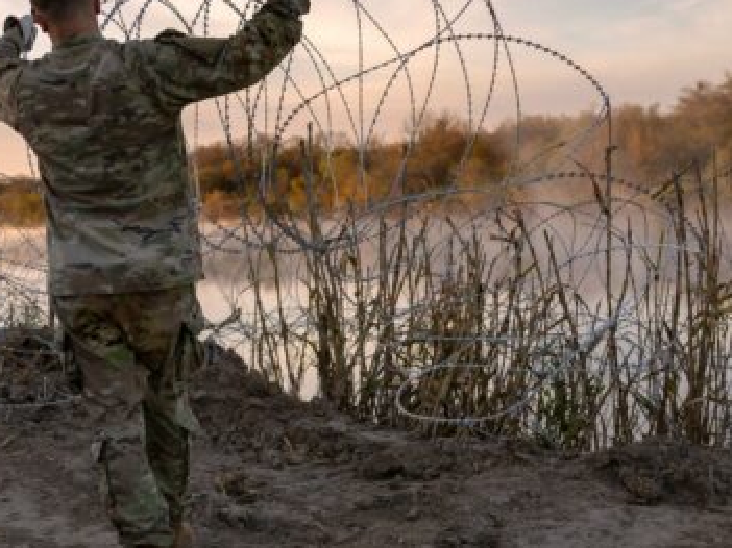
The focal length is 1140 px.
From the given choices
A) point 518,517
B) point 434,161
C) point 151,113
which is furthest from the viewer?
point 434,161

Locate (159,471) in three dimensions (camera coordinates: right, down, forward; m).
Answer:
(-0.57, 0.55, 3.15)

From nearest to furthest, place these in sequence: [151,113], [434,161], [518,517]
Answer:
1. [151,113]
2. [518,517]
3. [434,161]

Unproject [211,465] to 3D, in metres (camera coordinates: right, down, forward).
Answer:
(-0.62, 0.77, 4.57)

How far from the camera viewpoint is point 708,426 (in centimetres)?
454

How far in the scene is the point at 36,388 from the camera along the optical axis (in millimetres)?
5634

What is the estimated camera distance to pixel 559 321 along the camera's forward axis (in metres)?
4.67

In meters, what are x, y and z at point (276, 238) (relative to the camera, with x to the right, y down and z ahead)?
(-0.40, -0.16, 5.12)

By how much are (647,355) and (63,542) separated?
92.0 inches

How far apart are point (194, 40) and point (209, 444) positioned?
2434mm

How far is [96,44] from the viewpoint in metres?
2.86

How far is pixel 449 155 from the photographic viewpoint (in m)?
8.73

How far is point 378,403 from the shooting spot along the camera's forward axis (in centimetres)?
511

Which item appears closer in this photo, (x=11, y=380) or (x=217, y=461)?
(x=217, y=461)

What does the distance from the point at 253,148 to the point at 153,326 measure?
212 centimetres

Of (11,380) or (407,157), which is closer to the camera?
(407,157)

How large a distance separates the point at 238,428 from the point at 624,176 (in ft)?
6.44

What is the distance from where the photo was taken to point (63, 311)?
2992 millimetres

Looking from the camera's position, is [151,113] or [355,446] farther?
[355,446]

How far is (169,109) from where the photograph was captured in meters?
2.89

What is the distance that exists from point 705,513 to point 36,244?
13.1 feet

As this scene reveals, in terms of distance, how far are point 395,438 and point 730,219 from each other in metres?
2.50

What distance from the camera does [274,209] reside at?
493cm
